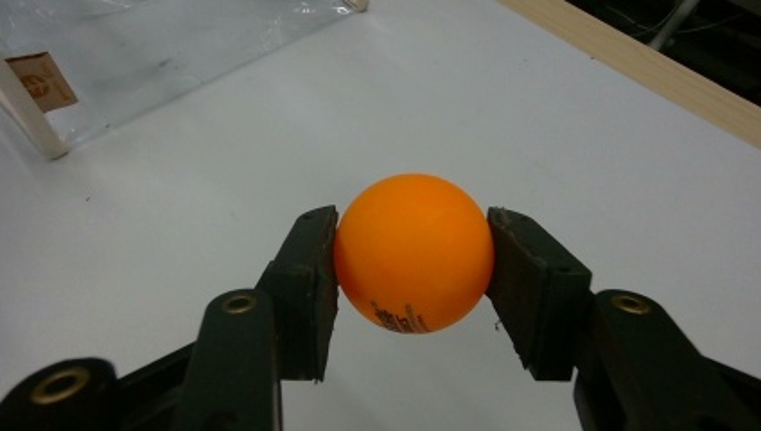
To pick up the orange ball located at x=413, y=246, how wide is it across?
3.3cm

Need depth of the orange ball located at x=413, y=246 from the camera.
7.1cm

